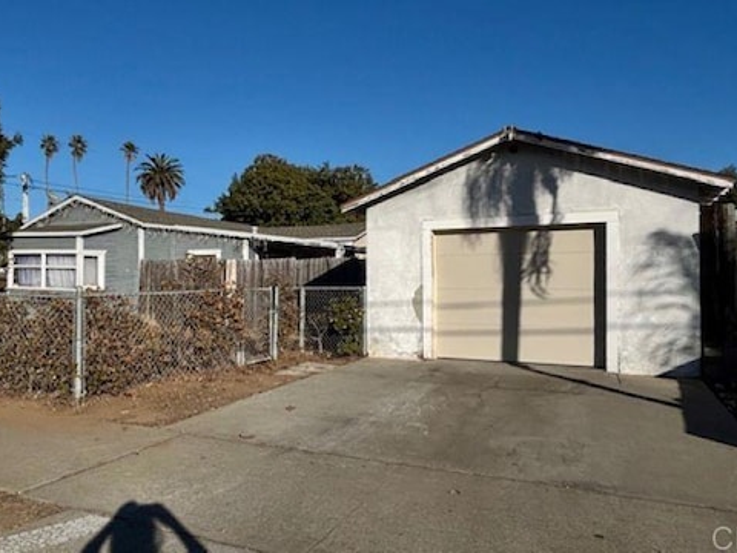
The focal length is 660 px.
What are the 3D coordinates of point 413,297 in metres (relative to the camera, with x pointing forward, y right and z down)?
(11.49, 0.78, 0.36)

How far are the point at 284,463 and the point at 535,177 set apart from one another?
6.92 metres

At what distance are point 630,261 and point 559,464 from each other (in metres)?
5.31

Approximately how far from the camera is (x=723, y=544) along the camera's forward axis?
13.3 feet

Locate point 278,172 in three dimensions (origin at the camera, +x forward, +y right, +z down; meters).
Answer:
(47.93, -6.60, -7.60)

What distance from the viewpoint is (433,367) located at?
10.5 m

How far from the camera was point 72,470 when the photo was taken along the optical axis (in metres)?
5.18

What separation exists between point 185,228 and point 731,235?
15.0 m

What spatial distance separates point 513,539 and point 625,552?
2.06 feet

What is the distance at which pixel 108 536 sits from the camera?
3.99 meters

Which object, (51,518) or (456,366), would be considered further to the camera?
(456,366)

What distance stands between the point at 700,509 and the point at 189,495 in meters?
3.55

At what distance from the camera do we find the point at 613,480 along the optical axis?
5188 mm

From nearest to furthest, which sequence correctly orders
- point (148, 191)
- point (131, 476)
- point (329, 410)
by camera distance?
point (131, 476) < point (329, 410) < point (148, 191)

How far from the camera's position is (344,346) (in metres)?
11.7

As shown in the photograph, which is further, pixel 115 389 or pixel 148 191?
pixel 148 191

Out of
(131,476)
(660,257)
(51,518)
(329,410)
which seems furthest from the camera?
(660,257)

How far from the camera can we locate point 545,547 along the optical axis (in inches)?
155

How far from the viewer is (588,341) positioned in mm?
10570

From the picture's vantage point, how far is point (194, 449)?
5.87m

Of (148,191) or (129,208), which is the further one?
(148,191)

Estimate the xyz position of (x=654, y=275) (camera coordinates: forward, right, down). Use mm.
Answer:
(9858, 4178, -11)

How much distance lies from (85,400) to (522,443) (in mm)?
4834
